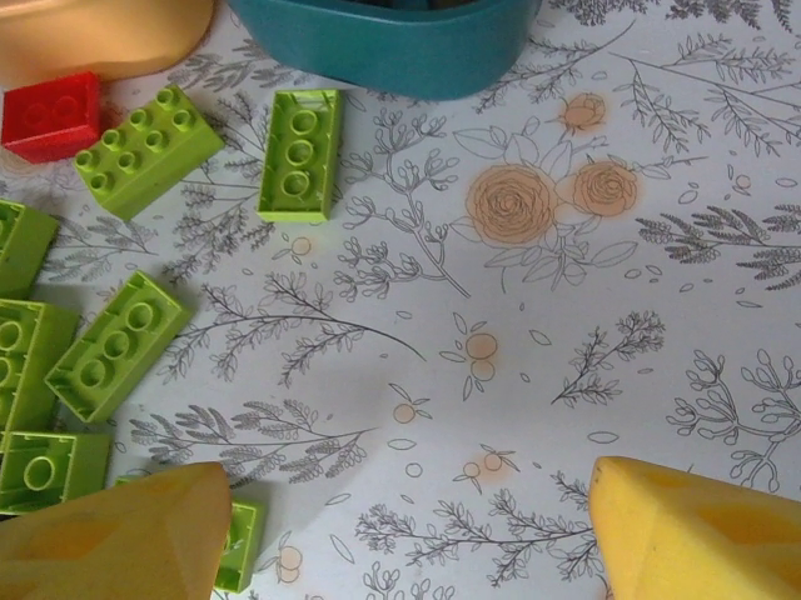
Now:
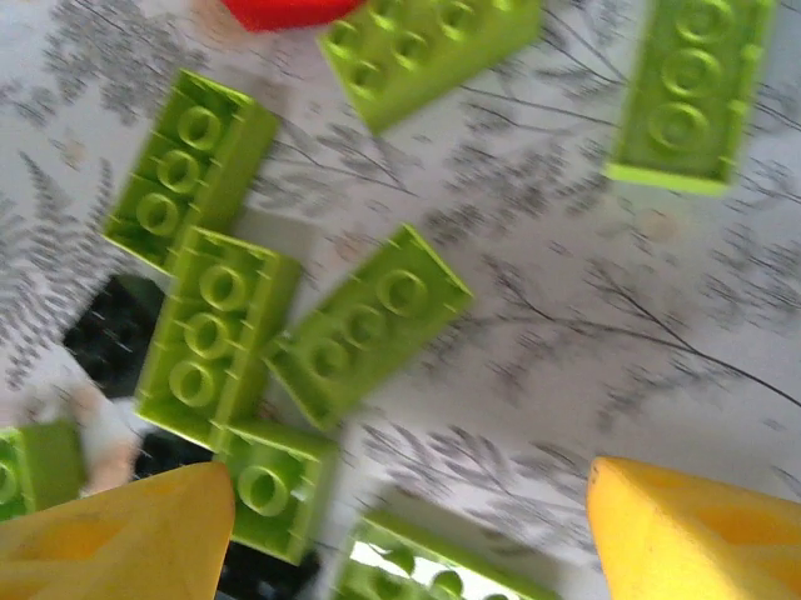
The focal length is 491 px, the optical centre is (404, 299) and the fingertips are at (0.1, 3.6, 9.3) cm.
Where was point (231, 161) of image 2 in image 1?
[12, 250]
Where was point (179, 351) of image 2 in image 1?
out of view
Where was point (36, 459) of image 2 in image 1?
out of view
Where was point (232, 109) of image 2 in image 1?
[14, 215]
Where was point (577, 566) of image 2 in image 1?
[282, 483]
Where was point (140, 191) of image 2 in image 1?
out of view
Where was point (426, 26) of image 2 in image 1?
[138, 147]
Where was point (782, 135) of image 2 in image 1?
[368, 181]
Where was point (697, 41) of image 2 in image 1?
[302, 134]
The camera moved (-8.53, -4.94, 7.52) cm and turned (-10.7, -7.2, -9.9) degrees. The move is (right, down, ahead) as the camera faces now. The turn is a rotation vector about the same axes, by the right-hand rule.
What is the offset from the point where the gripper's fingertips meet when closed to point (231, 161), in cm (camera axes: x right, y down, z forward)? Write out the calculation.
In image 1: (12, 250)
Lens distortion: small
With the camera's turn undone = (12, 250) rotated by (10.7, 7.2, 9.9) degrees = (110, 103)
Disparity in x = 110 - 231 = -121 px
Pixels from centre = 110 - 404 = -294 px
Depth = (focal length * move right - pixels from centre * move ahead) / disparity = (491 * (-8.53) - (-294) * 7.52) / (-121) = (-4188.23 - (-2210.88)) / (-121) = -1977.35 / (-121) = 16.3 cm
Right of the camera = (x - centre x) * depth / focal length = (231 - 404) * 16.3 / 491 = -5.7 cm
Down from the camera = (y - centre y) * depth / focal length = (161 - 299) * 16.3 / 491 = -4.6 cm
From the fingertips = (right, down, depth) - fingertips = (-5.7, -4.6, 16.3) - (0.1, 3.6, 9.3) = (-5.8, -8.2, 7.0) cm
Would the fingertips close on that exact spot? no
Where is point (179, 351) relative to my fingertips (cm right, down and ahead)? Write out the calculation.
In image 1: out of view, so can't triangulate
Depth by eye ~ 15.8 cm
Right of the camera = (x - centre x) * depth / focal length = (179 - 404) * 15.8 / 491 = -7.2 cm
Down from the camera = (y - centre y) * depth / focal length = (351 - 299) * 15.8 / 491 = 1.7 cm
From the fingertips = (right, down, depth) - fingertips = (-7.2, 1.7, 15.8) - (0.1, 3.6, 9.3) = (-7.3, -1.9, 6.5) cm
Would the fingertips close on that exact spot? no
